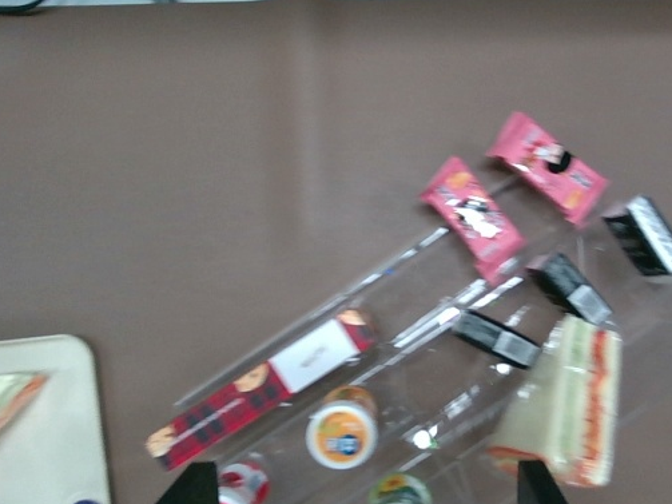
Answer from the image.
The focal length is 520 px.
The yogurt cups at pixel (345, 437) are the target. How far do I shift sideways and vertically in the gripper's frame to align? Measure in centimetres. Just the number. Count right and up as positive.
-4.2, -10.4
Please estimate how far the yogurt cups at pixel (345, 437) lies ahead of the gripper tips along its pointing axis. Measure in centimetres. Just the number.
26.2
